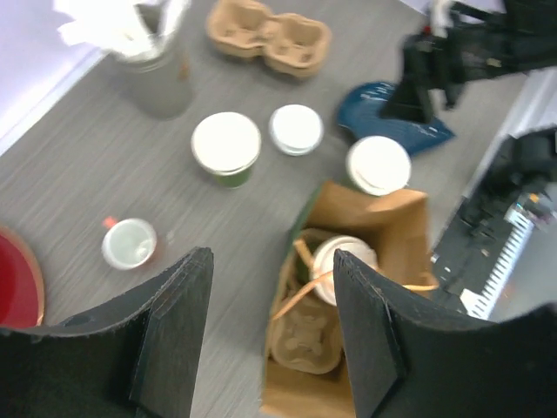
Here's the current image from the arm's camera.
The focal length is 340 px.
Exercise: find the lateral displacement from the fingertips to the cardboard carrier at (314, 396).

right: 4.0 cm

How far should the end effector advance along its axis to be level with the white lid at (227, 137)?

30.7 cm

Horizontal alignment with the white lid at (227, 137) requires moving which way, left or right?

left

What's the distance to the cardboard carrier at (314, 396) from the camera position?

35.3 cm

